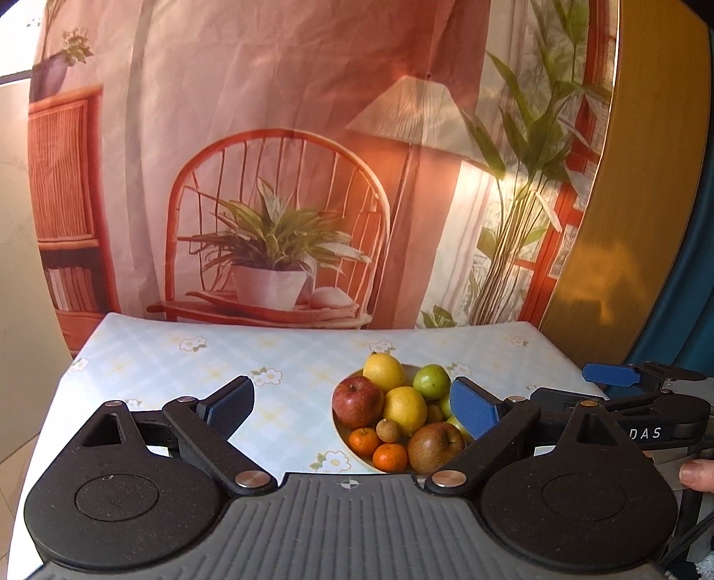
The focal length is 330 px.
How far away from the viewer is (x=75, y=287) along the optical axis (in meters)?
0.515

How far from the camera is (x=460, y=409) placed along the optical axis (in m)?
0.127

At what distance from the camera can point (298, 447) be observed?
1.177 feet

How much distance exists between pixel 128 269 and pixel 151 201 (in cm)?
14.5

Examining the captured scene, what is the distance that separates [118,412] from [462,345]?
0.587m

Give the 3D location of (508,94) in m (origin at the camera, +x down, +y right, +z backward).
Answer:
(-0.392, 0.300, -0.492)

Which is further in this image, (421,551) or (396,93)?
(396,93)

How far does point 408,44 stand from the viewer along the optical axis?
0.424m

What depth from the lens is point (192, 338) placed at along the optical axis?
49.1cm

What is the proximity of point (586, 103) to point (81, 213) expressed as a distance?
3.484ft

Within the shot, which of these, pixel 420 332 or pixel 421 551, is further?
pixel 420 332

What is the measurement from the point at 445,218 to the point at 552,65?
0.427 m

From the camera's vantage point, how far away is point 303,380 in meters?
0.457

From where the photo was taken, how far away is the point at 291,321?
0.654 metres

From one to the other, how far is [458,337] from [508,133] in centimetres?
41.6

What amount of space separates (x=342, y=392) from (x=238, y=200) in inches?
14.08

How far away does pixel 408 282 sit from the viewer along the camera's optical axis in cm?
68.4

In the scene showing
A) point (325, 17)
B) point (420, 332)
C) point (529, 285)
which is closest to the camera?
point (325, 17)

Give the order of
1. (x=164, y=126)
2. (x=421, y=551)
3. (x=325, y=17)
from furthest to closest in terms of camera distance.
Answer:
1. (x=164, y=126)
2. (x=325, y=17)
3. (x=421, y=551)

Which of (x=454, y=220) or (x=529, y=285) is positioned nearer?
(x=454, y=220)

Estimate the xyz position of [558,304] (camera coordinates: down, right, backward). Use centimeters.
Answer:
(0.6, 56.4, -78.0)

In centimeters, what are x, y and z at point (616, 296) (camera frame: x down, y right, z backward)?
(-1.5, 70.4, -67.7)

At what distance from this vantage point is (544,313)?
80.8 cm
